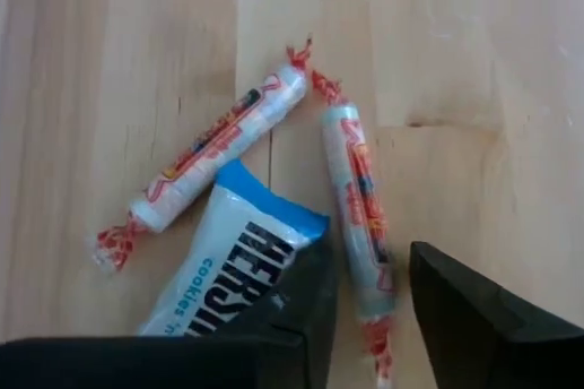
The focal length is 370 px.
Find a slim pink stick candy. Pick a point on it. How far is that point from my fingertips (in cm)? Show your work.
Where the fingertips would meet: pixel (382, 261), depth ≈ 10.9 cm
Slim pink stick candy: pixel (267, 103), depth ≈ 10.9 cm
Ahead = object depth − fingertip depth = 10.9 − 10.9 = 0.0 cm
Right of the fingertips ≈ -3.4 cm
Down from the fingertips ≈ -4.7 cm
Straight-line distance = √(ahead² + right² + down²) = √(0.0² + (-3.4)² + (-4.7)²) = 5.8 cm
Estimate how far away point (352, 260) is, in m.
0.102
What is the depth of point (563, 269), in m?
0.114
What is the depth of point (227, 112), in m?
0.108
